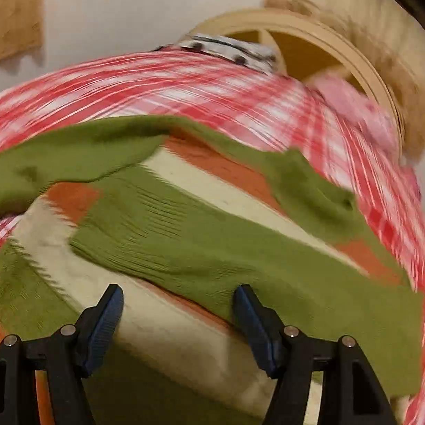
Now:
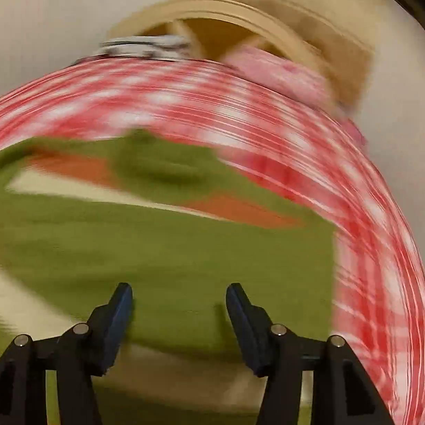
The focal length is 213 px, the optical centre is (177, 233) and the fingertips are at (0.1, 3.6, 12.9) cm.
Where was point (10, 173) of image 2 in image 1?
[144, 149]
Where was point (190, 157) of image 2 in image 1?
[343, 199]
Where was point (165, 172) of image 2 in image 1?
[320, 205]
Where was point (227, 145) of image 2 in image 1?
[347, 185]
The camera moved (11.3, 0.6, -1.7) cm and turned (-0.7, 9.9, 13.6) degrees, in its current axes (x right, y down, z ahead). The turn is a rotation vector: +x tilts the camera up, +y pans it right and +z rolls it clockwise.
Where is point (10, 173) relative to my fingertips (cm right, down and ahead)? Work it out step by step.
In image 1: (144, 149)
Lens distortion: too large to triangulate
Estimated depth ≈ 19.7 cm
Right of the camera ≈ -20.8 cm
Down from the camera ≈ -7.4 cm
Offset = (right, down, depth) - fingertips = (-20.8, -7.4, 19.7) - (0.1, 3.6, 12.9) = (-20.9, -11.0, 6.8) cm
Would the fingertips close on that exact spot? no
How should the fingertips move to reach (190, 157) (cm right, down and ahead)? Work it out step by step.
In image 1: (343, 199)
Lens distortion: too large to triangulate
Estimated depth ≈ 23.2 cm
Right of the camera ≈ 1.4 cm
Down from the camera ≈ -8.6 cm
Offset = (right, down, depth) - fingertips = (1.4, -8.6, 23.2) - (0.1, 3.6, 12.9) = (1.3, -12.2, 10.3) cm
Would the fingertips close on that exact spot? no
